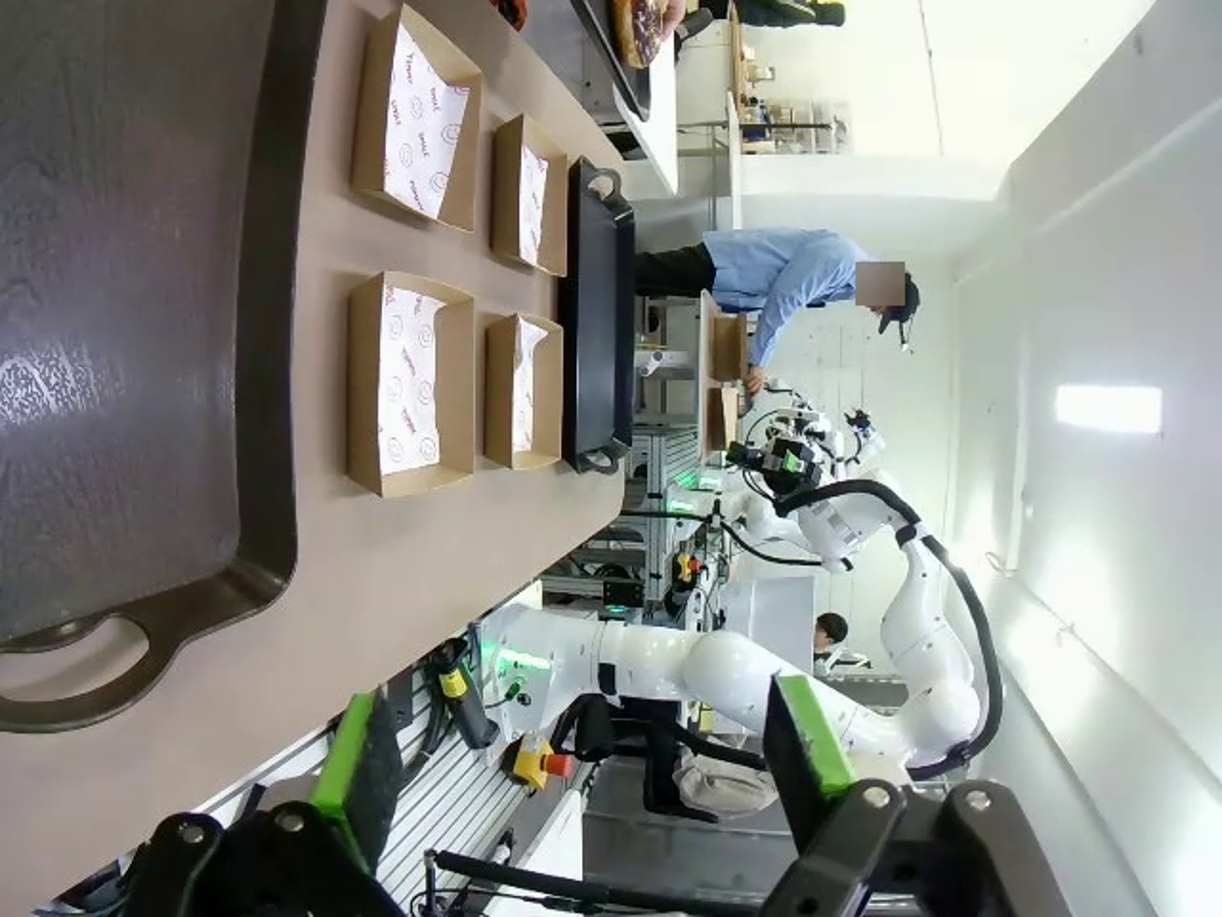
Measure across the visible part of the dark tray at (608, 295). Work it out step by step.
Physical span ~ 40.2 cm
Edges: (595, 468), (598, 170)
Apparent span = sqrt((598 - 595)**2 + (468 - 170)**2) = 298 px
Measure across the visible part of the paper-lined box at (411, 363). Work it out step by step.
Physical span ~ 15.7 cm
Edges: (411, 276), (411, 493)
Apparent span = 493 - 276 = 217 px
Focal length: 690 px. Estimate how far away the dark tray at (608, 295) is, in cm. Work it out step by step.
Depth = focal length * physical span / apparent span = 690 * 40.2 / 298 = 93.1 cm
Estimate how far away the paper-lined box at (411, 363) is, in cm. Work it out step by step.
Depth = focal length * physical span / apparent span = 690 * 15.7 / 217 = 49.9 cm
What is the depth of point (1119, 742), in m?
2.251
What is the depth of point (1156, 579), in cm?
218.8
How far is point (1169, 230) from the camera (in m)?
2.029
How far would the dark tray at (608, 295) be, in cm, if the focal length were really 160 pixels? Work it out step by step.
Depth = focal length * physical span / apparent span = 160 * 40.2 / 298 = 21.6 cm
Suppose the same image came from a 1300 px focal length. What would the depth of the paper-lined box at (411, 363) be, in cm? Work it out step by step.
Depth = focal length * physical span / apparent span = 1300 * 15.7 / 217 = 94.1 cm
